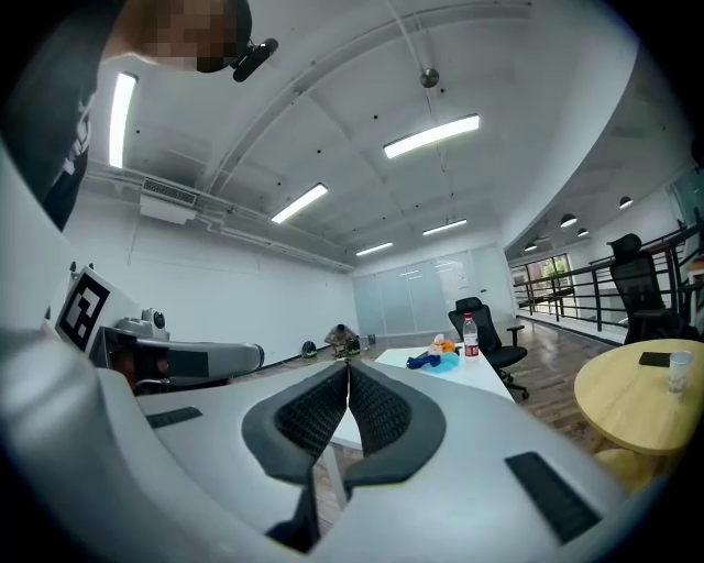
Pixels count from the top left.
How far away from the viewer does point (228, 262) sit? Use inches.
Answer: 123.0 inches
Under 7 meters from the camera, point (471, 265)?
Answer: yes
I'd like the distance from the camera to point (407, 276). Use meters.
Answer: 5.430 meters
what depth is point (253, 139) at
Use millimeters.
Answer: 1767 millimeters
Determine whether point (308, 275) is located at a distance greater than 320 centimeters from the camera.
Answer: yes
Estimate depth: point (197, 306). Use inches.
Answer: 95.8 inches
